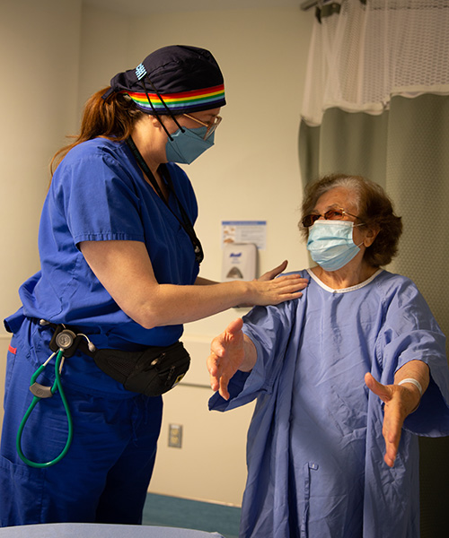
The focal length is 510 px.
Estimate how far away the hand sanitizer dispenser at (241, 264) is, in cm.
267.8
